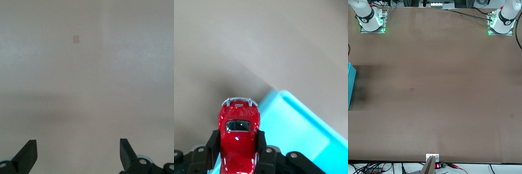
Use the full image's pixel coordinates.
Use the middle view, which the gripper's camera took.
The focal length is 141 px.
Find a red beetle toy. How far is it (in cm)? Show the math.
Position in the image: (238, 136)
Endpoints: (220, 136), (256, 136)
Apparent size = 256 − 220 = 36 px
Actual size ≈ 3.6 cm
Depth = focal length × actual size ÷ apparent size = 141 × 3.6 ÷ 36 = 14.1 cm
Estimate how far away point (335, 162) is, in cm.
33.3
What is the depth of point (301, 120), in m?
0.374
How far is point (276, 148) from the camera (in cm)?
12.6
